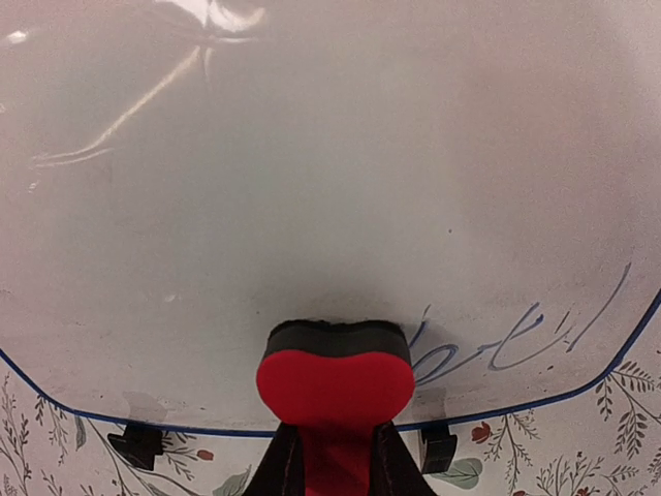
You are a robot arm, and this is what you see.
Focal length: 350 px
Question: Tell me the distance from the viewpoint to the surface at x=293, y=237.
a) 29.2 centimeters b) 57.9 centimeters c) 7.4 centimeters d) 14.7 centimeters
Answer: c

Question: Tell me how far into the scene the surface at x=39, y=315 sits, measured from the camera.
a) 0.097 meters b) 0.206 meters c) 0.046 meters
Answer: a

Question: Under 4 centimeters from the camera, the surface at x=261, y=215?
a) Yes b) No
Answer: b

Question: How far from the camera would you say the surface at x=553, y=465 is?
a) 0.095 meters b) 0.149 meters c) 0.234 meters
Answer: b

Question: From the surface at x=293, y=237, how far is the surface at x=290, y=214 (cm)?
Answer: 0.6 centimeters.

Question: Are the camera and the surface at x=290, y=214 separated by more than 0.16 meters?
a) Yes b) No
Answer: b

